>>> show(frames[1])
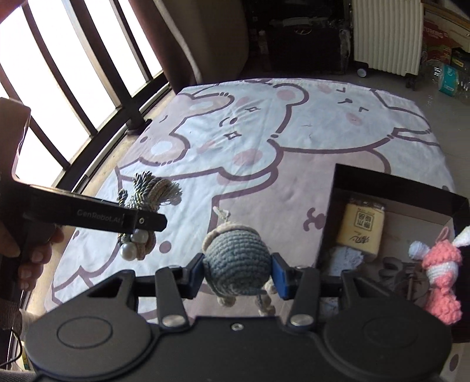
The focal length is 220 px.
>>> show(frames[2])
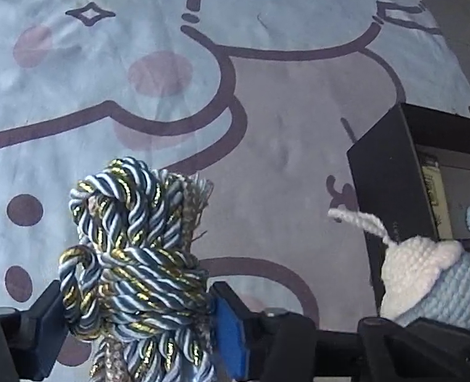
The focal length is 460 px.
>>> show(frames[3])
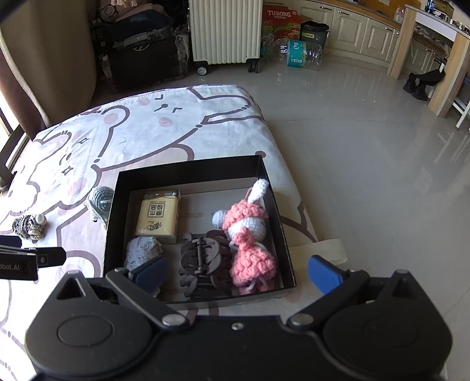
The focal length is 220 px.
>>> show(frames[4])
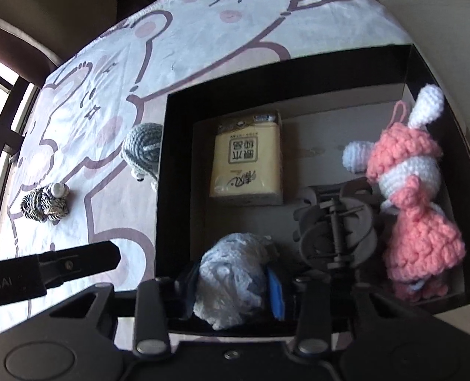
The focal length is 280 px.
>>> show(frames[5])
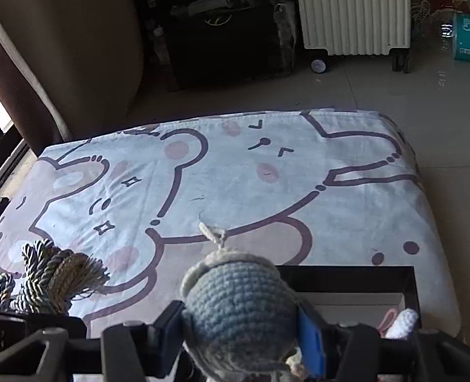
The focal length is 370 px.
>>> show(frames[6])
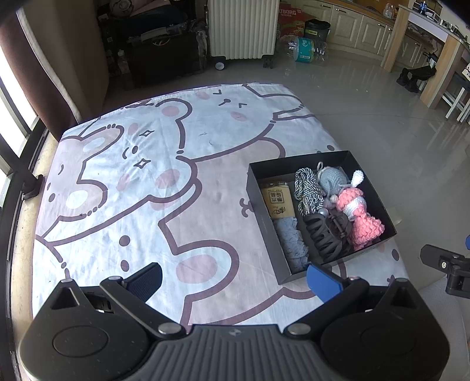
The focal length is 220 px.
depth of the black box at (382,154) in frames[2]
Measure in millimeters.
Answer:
306
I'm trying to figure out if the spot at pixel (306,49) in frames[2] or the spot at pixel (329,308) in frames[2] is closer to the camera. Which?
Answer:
spot at pixel (329,308) in frames[2]
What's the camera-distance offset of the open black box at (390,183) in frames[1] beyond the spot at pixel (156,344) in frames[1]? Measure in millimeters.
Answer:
166
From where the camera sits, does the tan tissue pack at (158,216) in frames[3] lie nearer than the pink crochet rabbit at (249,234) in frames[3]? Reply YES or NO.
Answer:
NO
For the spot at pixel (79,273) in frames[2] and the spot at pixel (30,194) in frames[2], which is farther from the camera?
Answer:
spot at pixel (30,194) in frames[2]
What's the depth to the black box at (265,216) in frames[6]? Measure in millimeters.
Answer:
297
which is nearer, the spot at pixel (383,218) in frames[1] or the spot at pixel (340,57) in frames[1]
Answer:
spot at pixel (383,218) in frames[1]
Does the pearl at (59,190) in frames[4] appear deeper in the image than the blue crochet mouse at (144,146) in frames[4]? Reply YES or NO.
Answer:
YES
